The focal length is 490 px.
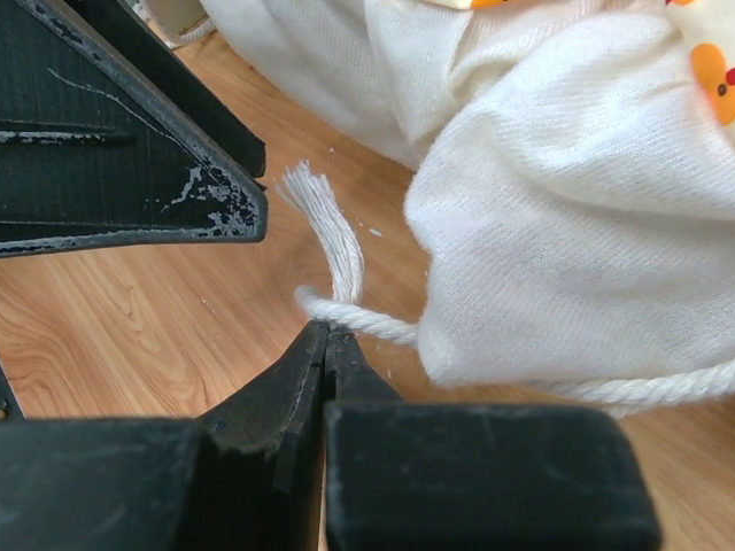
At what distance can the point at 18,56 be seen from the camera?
9.1 centimetres

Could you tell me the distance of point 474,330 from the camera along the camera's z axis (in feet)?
0.335

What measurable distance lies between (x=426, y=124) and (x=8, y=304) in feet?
1.026

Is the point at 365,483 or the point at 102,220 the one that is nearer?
the point at 365,483

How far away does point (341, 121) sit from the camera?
18.3cm

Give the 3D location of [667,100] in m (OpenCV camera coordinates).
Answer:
(0.056, -0.033, 0.094)

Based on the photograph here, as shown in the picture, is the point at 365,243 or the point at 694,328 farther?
the point at 365,243

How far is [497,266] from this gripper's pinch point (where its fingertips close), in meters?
0.062

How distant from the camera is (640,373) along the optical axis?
0.108 metres

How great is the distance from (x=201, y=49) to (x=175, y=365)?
0.876 ft

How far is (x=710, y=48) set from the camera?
0.088 m

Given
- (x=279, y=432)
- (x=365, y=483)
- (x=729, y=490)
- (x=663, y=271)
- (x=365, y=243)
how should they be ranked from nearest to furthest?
(x=365, y=483)
(x=279, y=432)
(x=663, y=271)
(x=729, y=490)
(x=365, y=243)

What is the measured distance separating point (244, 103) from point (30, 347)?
21.2 cm

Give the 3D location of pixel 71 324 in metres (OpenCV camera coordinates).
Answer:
(-0.180, 0.030, 0.292)

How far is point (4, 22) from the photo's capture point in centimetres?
8.8

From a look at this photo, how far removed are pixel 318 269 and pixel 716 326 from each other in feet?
0.632

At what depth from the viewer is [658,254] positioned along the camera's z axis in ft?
0.338

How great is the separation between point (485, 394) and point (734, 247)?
0.443ft

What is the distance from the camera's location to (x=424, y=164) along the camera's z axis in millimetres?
117

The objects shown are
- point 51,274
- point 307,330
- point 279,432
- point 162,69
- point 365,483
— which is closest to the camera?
point 365,483

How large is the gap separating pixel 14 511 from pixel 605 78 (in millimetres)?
112

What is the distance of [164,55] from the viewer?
0.156 meters

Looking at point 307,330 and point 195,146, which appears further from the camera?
point 307,330

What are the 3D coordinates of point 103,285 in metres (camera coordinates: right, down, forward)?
(-0.165, 0.006, 0.300)

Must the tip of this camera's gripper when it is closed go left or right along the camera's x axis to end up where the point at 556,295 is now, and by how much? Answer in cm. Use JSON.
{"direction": "right", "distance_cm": 5.2}

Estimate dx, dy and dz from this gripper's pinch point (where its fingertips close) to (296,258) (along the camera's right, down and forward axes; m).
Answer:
(-0.028, -0.026, 0.126)

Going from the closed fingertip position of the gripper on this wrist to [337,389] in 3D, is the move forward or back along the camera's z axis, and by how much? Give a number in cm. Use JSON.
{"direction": "back", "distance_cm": 5.7}
